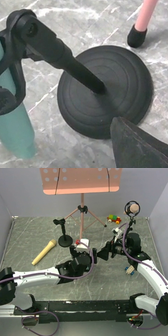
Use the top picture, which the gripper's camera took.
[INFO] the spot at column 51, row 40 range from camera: 22.5 cm
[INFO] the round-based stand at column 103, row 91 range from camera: 35.0 cm
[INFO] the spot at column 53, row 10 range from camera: 44.3 cm
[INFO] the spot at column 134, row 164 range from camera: 11.4 cm
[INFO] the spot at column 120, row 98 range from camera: 34.3 cm
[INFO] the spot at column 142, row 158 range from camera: 10.5 cm
